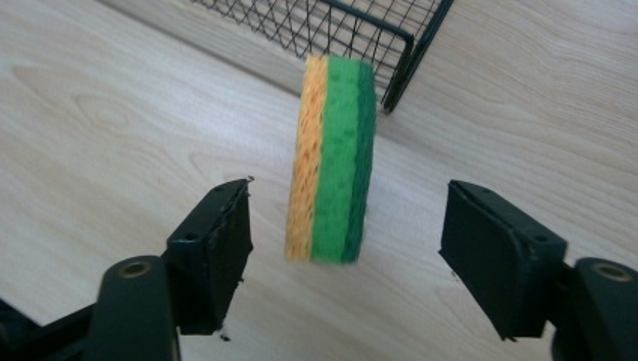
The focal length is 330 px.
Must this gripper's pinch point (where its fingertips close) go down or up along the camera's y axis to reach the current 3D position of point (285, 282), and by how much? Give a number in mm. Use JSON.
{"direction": "down", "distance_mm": 55}

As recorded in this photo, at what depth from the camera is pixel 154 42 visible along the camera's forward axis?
23.9cm

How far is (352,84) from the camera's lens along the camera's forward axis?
4.37 inches

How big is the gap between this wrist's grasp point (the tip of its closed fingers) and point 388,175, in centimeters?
10.4

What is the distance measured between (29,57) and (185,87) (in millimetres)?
124

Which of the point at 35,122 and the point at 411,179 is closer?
the point at 411,179

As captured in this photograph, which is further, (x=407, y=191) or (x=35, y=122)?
(x=35, y=122)

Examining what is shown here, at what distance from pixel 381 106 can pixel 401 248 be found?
0.094 m

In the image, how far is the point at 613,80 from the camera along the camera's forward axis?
215 mm

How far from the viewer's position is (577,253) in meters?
0.194

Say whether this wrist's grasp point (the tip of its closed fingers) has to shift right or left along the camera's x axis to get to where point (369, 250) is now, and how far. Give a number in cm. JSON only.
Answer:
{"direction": "right", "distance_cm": 2.2}

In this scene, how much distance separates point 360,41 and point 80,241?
0.230 metres

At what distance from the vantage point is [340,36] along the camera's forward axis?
23.1 centimetres

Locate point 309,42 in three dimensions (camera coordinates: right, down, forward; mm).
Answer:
(-7, -97, 231)

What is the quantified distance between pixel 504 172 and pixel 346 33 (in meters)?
0.141

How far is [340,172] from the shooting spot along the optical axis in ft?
0.351

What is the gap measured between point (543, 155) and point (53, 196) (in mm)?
323

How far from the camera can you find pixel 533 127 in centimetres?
21.1

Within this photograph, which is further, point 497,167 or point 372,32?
point 372,32

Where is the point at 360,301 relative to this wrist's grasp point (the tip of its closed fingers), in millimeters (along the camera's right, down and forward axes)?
(16, 66, 82)

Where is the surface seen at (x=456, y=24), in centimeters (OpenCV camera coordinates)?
(9.8, -11.0, 22.9)

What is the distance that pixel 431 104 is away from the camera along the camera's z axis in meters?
0.218

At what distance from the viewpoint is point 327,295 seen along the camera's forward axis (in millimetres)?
196

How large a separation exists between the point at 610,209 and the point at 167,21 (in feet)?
1.061

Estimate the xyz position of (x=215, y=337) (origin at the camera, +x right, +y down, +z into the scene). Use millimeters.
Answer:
(-61, 94, 194)
